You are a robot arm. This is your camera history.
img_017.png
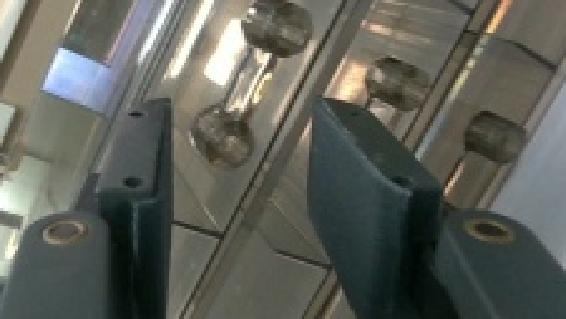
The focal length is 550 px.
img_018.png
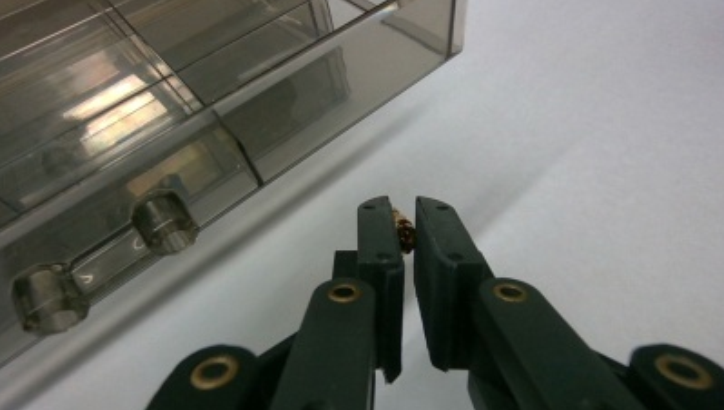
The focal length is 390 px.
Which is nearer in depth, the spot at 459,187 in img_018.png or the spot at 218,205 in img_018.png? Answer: spot at 218,205 in img_018.png
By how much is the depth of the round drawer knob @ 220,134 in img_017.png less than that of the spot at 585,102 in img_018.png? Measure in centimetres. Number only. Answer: 9.6
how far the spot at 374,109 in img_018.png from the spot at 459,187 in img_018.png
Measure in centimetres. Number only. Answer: 7.6
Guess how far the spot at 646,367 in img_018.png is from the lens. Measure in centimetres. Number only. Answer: 5.5
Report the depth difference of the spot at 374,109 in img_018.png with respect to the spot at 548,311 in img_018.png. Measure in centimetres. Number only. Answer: 5.1
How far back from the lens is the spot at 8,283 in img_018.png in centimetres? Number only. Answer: 7.7
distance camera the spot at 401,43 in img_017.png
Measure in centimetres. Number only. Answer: 11.0
